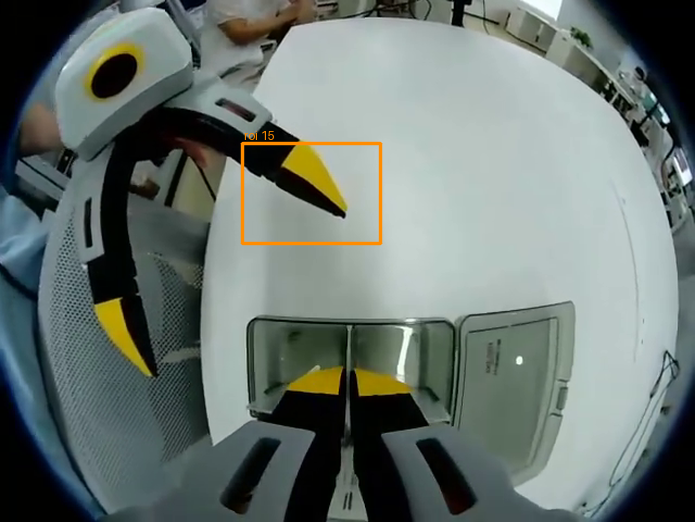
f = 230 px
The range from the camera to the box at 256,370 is 4.7 inches.
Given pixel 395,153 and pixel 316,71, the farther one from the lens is pixel 316,71.
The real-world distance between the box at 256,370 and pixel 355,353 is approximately 2.7 inches.
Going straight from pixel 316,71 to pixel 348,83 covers 2.5 inches.
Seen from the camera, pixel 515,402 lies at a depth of 4.3 inches.
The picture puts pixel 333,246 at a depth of 6.8 inches.
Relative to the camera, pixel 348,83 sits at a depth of 8.6 inches.
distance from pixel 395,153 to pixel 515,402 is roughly 8.9 inches
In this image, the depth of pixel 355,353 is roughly 6.0 inches.
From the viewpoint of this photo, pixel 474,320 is 4.6 inches away.
